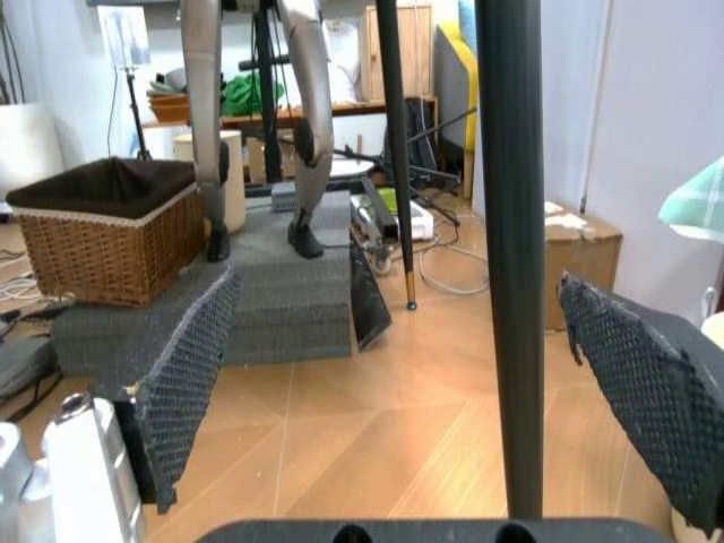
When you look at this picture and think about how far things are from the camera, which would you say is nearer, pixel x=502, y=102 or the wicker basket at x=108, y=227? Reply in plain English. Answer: Pixel x=502, y=102 is closest.
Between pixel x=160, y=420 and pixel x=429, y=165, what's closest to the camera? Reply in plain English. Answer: Pixel x=160, y=420 is closer.
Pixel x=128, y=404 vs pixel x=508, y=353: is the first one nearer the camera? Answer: Yes
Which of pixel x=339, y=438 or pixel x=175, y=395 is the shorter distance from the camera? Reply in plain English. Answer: Pixel x=175, y=395 is closest.
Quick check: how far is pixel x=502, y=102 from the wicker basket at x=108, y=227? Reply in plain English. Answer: Roughly 96.8 cm in a straight line.
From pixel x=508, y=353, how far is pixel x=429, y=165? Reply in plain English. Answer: That's roughly 197.7 cm.
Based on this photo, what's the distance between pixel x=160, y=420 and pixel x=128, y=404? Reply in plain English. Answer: Close to 0.8 cm.
